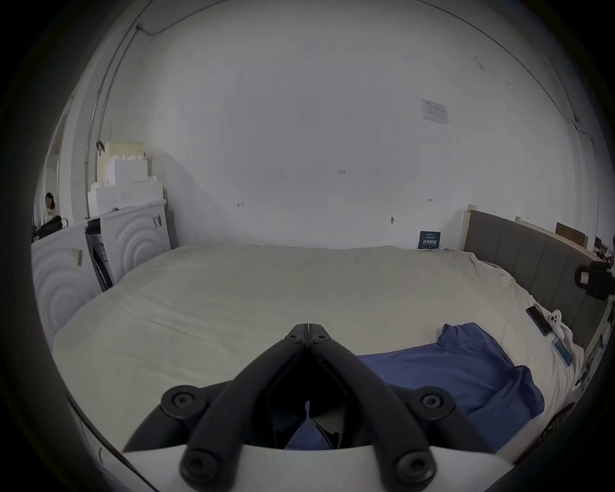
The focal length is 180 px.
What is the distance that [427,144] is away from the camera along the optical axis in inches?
34.97

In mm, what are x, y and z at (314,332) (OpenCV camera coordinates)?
(4, 50, 97)

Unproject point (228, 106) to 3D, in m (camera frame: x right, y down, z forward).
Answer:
(-0.539, -0.949, 0.908)

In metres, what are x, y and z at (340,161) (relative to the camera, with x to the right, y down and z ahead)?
(0.190, -0.504, 0.991)

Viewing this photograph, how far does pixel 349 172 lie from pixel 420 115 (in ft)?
2.17

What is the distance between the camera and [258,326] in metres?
0.45

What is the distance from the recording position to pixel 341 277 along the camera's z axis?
28.15 inches

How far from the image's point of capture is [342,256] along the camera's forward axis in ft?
3.06

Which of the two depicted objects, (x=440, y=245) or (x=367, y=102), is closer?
(x=367, y=102)

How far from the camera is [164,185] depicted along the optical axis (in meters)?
1.12

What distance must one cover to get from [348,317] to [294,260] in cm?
45.6

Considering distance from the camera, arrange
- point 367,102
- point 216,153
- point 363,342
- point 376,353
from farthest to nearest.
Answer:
point 216,153
point 367,102
point 363,342
point 376,353

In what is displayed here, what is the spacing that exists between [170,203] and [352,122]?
1449 millimetres

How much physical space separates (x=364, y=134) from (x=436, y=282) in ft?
2.94

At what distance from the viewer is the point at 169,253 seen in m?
0.91

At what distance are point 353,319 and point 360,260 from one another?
1.443 ft

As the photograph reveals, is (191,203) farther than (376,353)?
Yes

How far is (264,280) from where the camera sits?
686mm

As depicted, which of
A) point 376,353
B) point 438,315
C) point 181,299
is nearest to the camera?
point 376,353

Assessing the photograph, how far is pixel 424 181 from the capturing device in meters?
0.97

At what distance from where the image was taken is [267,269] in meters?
0.78

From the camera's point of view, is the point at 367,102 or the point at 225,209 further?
the point at 225,209

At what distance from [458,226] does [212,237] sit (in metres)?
1.81
